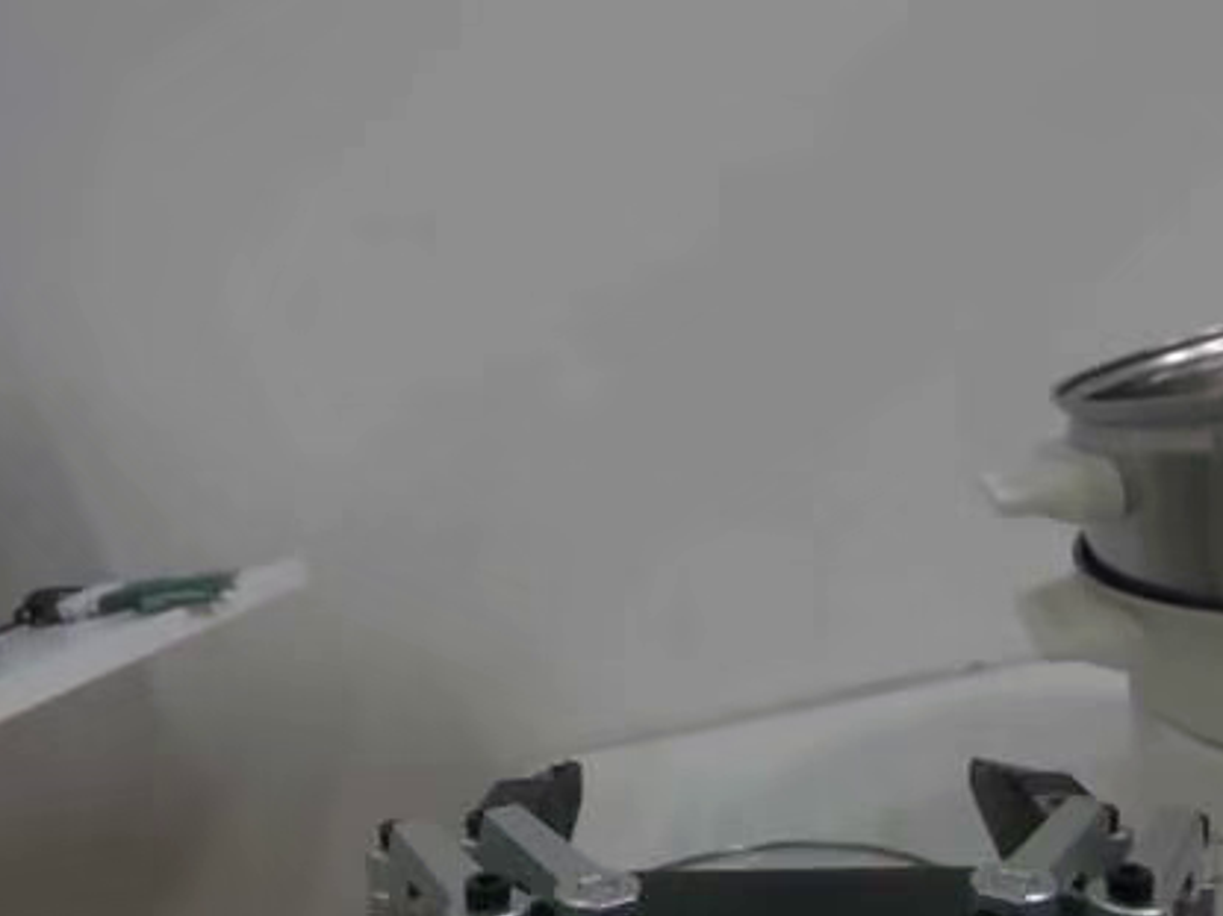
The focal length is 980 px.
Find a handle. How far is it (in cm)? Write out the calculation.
Pixel: (1068, 487)
Endpoints: (982, 483), (1121, 483)
Span in the image = 1121 − 982 = 139 px
Physical span ≈ 5.2 cm
Depth = focal length × physical span ÷ span in the image = 980 × 5.2 ÷ 139 = 36.7 cm
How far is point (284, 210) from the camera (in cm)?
72.3
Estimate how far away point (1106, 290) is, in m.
0.665
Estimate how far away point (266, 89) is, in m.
0.704
